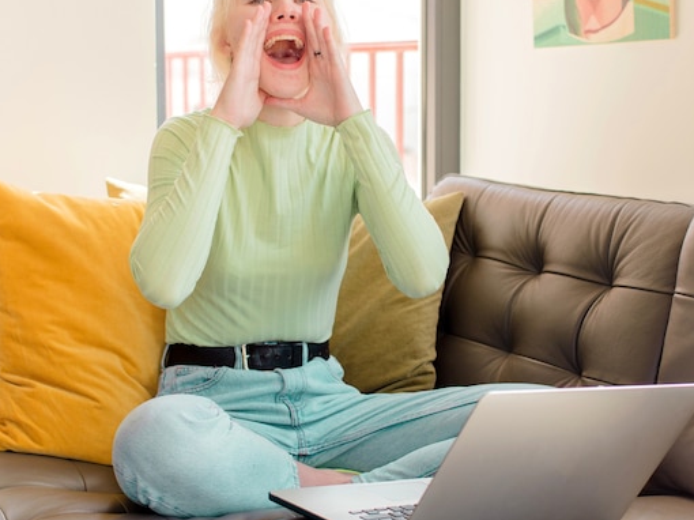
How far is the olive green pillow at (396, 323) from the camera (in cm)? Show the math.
Opposite edges: (427, 200), (397, 391)
Actual size ≈ 36.2 cm
Size in the image = sqrt((427 - 397)^2 + (391 - 200)^2) = 193 px
Focal length ≈ 1200 px
Distance from the camera = focal length * actual size / size in the image = 1200 * 36.2 / 193 = 225.1 cm
